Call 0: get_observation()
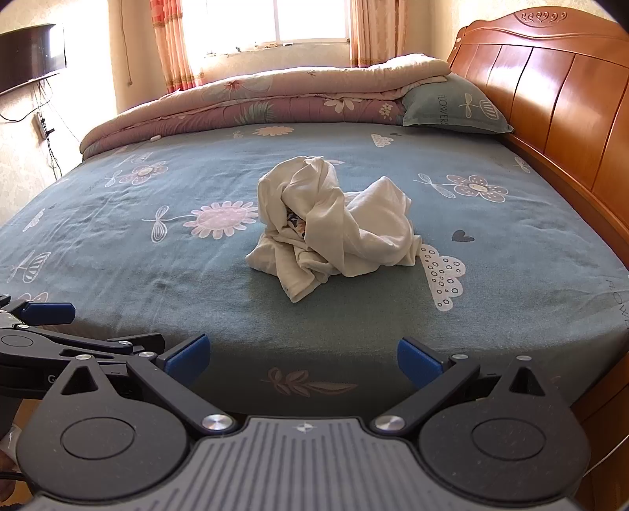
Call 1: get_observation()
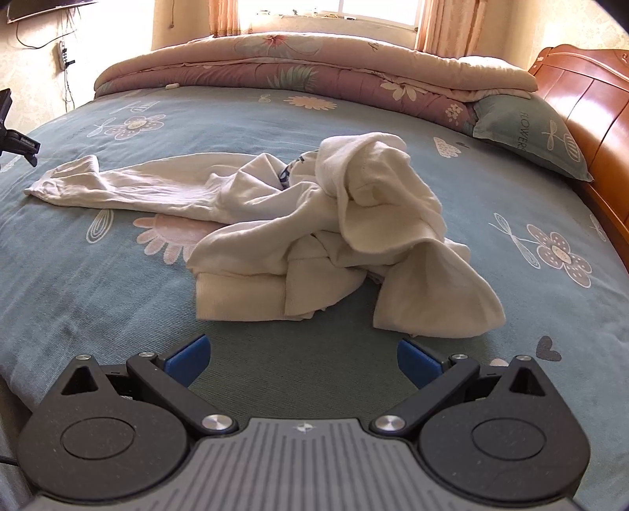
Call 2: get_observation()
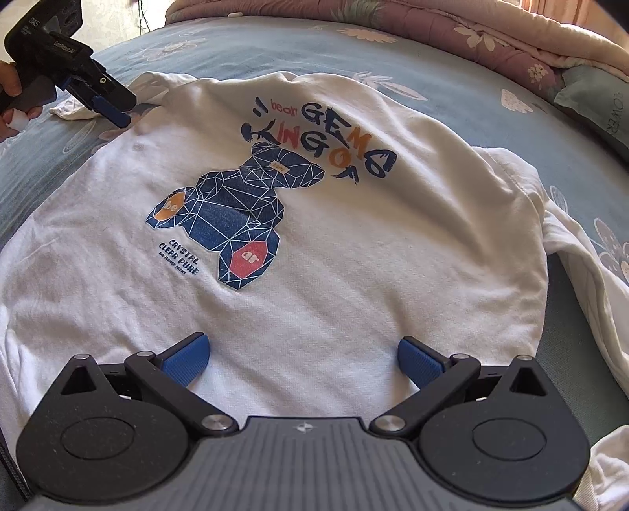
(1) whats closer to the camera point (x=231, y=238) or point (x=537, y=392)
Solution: Point (x=537, y=392).
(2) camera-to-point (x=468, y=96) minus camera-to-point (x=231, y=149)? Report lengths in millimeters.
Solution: 114 mm.
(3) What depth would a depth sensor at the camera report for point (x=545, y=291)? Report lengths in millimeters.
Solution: 134 mm.
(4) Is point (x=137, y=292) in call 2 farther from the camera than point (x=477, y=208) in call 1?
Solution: Nope.
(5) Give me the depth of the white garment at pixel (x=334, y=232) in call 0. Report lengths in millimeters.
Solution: 342 mm.
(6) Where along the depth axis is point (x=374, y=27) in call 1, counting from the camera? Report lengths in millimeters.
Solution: 1673 mm.
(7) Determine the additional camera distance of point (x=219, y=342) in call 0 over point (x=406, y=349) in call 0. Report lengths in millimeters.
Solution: 210 mm.
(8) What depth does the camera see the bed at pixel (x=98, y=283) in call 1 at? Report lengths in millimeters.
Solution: 245 mm.
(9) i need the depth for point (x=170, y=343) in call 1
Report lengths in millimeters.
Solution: 214 mm.
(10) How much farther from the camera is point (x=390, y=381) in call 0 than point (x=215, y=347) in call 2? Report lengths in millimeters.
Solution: 169 mm.
